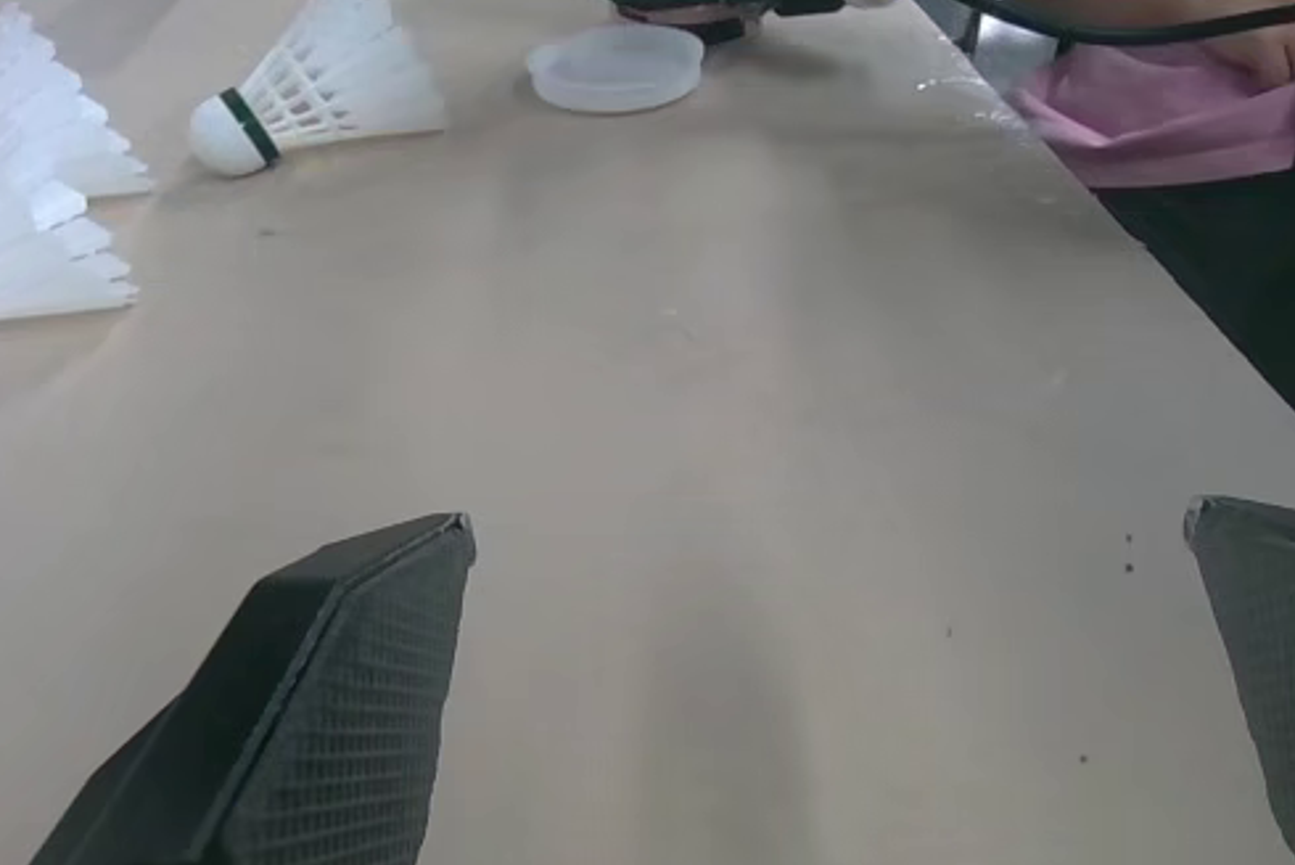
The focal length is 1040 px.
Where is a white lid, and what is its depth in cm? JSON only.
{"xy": [614, 67], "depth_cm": 39.8}
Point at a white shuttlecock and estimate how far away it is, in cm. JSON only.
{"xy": [62, 133], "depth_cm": 32.6}
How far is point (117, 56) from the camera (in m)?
0.440
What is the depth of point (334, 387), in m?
0.251
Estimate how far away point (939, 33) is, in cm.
45.7
